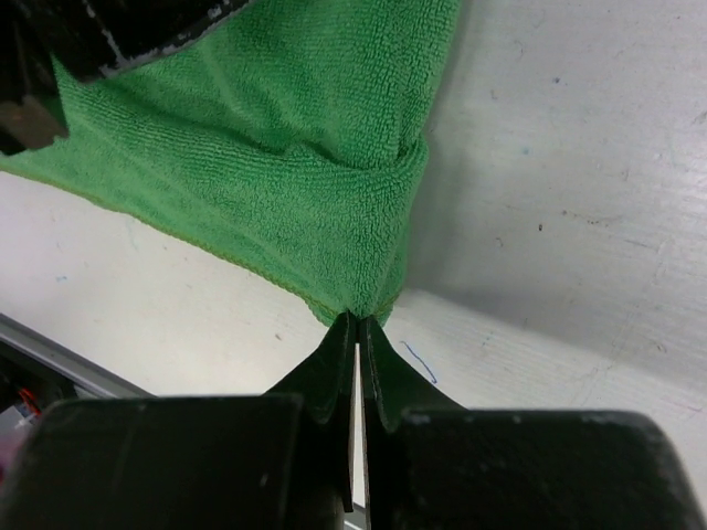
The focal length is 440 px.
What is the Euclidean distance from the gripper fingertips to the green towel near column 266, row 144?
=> 7.0 cm.
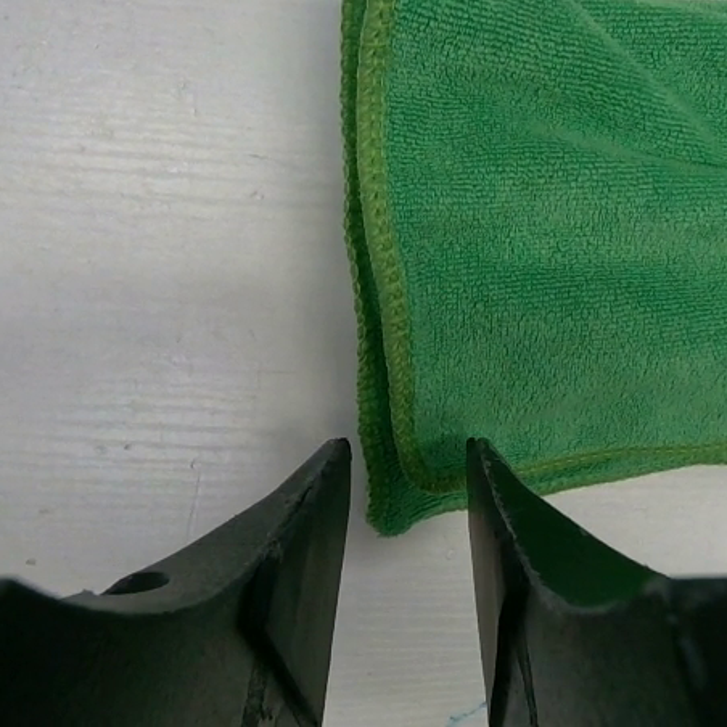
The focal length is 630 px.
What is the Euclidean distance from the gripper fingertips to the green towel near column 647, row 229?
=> 8.1 cm.
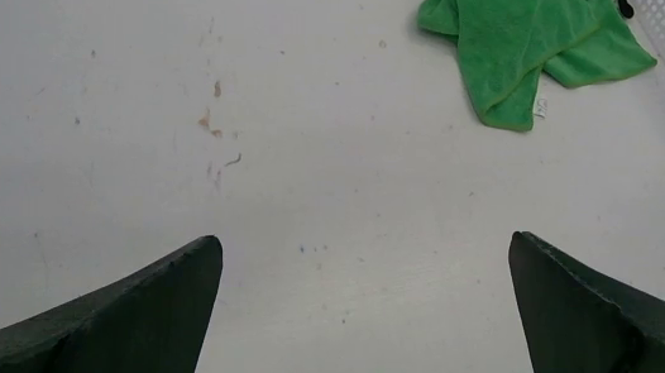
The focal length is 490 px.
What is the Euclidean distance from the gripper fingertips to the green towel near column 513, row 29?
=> 39.0 cm.
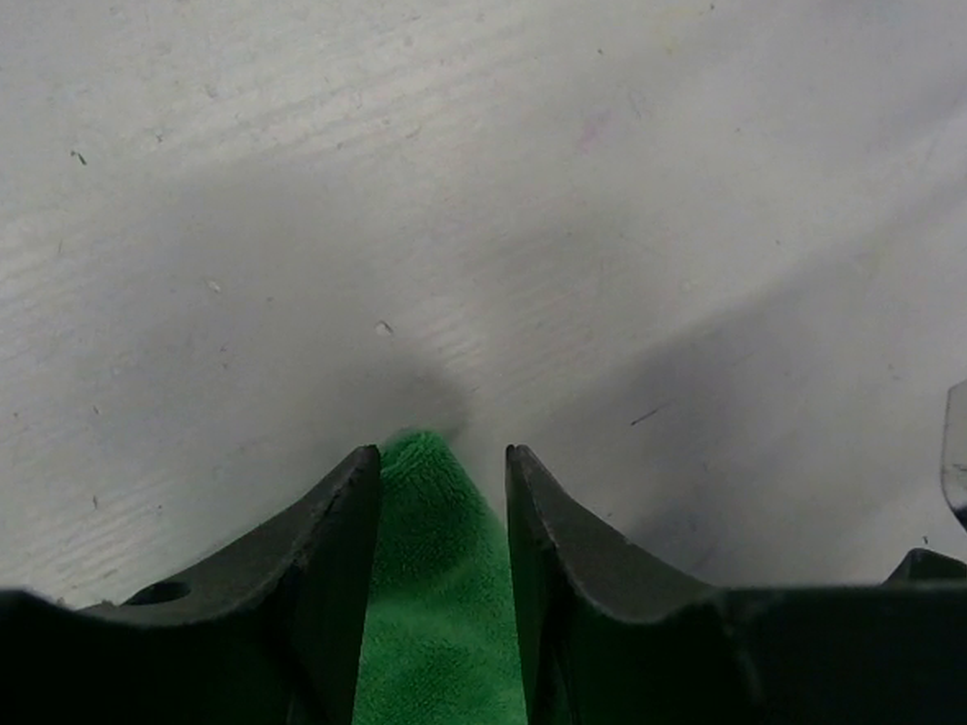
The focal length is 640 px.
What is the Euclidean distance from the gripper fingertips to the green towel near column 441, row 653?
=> 6.3 cm.
